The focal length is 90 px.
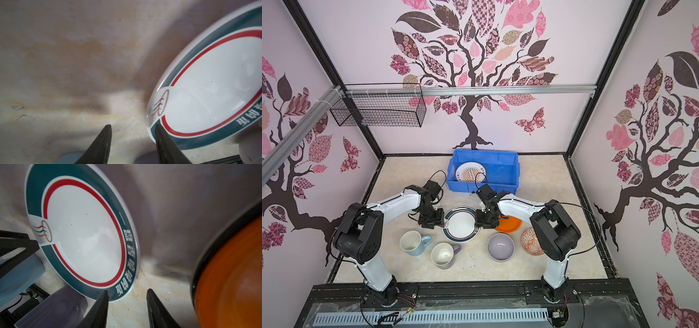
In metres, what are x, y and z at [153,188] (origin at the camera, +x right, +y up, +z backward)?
(0.021, 0.041, -0.075)

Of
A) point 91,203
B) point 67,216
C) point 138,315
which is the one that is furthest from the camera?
point 138,315

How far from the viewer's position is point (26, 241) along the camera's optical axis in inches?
5.42

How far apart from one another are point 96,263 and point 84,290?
0.061 metres

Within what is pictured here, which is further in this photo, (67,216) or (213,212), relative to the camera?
(67,216)

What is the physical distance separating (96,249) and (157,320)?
9.4 centimetres

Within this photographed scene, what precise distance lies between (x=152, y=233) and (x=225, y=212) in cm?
5.2

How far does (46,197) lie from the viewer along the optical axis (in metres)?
0.115

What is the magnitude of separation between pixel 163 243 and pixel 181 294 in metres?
0.061

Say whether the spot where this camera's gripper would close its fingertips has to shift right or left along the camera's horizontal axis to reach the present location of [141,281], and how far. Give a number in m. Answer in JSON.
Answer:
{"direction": "right", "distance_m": 0.019}

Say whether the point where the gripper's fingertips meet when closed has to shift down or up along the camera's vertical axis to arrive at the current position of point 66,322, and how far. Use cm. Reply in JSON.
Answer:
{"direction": "down", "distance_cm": 8.5}

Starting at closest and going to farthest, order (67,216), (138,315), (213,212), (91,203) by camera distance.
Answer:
(213,212) < (91,203) < (67,216) < (138,315)

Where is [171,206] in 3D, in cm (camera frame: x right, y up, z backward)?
(3.6, 2.8, -7.5)

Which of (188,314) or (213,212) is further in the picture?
(188,314)

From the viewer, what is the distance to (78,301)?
0.195m

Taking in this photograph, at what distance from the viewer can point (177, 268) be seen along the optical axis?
94mm

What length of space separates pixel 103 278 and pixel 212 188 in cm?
14.8

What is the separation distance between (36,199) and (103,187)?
4.29 inches

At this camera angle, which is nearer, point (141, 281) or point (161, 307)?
point (161, 307)

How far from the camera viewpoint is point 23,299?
31.1 centimetres

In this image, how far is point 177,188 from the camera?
0.069 m

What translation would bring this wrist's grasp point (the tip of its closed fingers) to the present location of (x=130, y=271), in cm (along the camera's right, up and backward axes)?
(0.4, 2.0, -0.9)

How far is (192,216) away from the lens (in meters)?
0.072

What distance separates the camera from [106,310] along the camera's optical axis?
0.086m

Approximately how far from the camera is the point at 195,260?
0.084 metres

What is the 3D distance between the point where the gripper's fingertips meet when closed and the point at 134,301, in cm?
5.8

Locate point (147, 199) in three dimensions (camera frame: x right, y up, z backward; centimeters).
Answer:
(1.7, 3.5, -8.0)
